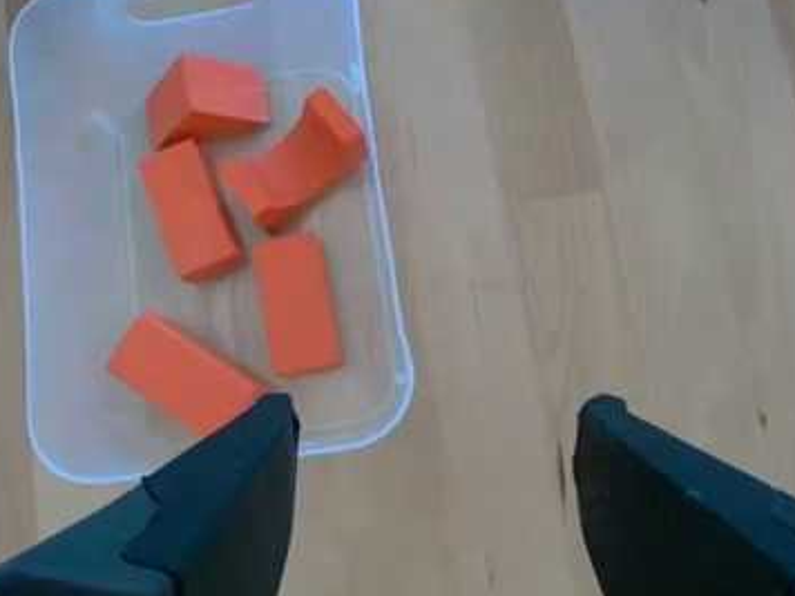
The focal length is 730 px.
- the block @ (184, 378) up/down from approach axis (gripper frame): down by 3.0 in
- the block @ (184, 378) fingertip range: 8.4 in
